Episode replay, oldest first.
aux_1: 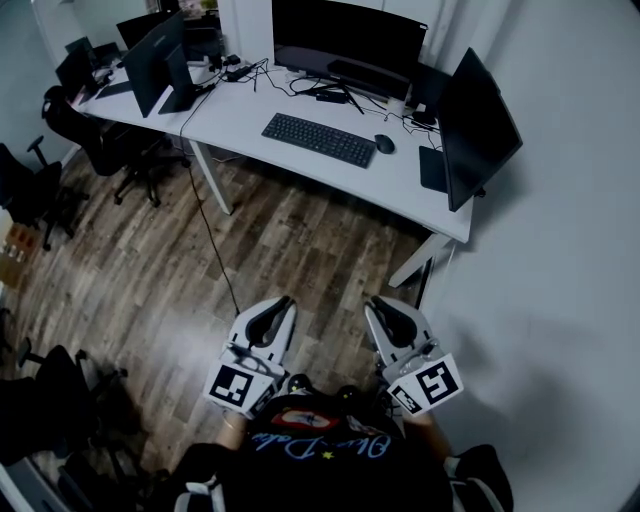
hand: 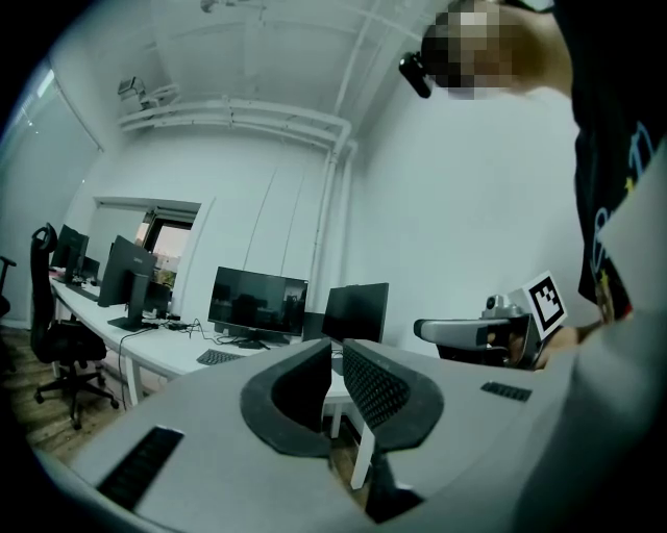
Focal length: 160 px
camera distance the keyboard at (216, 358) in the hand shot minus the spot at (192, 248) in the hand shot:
-0.511 metres
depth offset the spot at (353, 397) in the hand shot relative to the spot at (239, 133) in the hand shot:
-1.337 metres
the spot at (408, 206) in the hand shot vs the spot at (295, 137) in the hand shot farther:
the spot at (295, 137) in the hand shot
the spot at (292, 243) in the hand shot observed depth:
1.321 metres
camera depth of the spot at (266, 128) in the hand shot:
1.325 metres
